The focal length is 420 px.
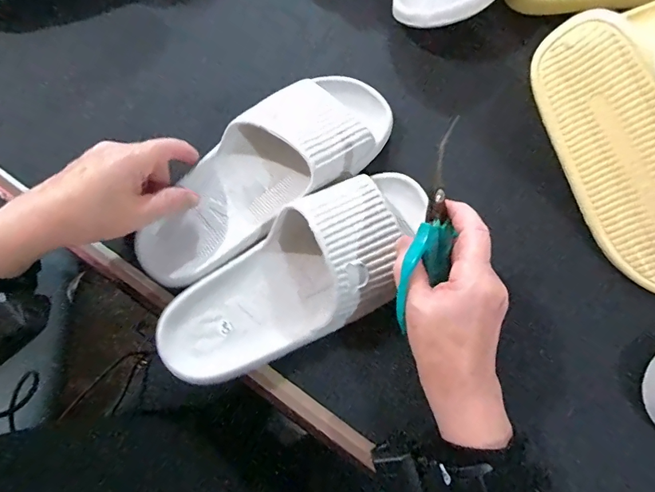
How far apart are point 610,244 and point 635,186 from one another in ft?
0.18

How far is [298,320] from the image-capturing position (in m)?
0.35

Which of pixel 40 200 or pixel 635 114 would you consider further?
pixel 635 114

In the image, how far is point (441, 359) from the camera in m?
0.28

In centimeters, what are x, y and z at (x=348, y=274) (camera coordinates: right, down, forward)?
(1.6, 2.1, 31.5)

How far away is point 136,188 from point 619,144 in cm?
39.4

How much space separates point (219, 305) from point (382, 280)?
0.14 metres

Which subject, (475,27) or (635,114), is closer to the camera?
(635,114)

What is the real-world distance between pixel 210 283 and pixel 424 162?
255 mm

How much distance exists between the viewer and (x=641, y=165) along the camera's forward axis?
1.126 ft

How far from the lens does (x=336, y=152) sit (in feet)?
1.13

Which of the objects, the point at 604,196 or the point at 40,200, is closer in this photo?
the point at 40,200

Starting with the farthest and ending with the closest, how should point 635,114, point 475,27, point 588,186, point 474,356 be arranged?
point 475,27 → point 588,186 → point 635,114 → point 474,356

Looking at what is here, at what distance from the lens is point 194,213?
1.190 feet

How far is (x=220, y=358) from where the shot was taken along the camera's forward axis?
0.34 metres

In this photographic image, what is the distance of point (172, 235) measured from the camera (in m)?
0.36

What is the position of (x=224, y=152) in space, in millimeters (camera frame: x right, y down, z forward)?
(-93, -84, 374)

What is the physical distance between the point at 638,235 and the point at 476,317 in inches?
7.98

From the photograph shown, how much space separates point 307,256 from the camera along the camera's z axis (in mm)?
357

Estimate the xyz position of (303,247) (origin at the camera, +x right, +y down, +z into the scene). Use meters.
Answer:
(-0.021, 0.001, 0.357)

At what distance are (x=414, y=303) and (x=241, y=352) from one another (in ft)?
0.49

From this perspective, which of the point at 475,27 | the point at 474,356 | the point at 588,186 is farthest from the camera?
the point at 475,27

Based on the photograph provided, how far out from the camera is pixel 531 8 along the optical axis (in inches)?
16.76
